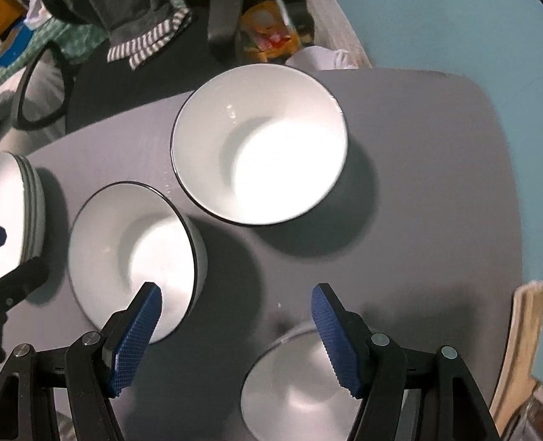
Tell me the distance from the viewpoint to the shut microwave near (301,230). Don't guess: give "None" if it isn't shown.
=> None
